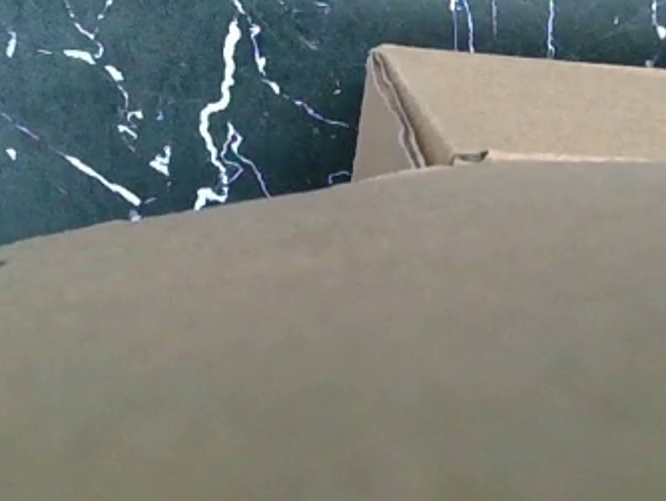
From the jaws, how far left or right is the cardboard seen at <435, 106> (cm)? 1.1 centimeters to the right
Tell me the distance from the viewpoint to the cardboard seen at <435, 106>. Report lengths in cm. 10.7 centimeters
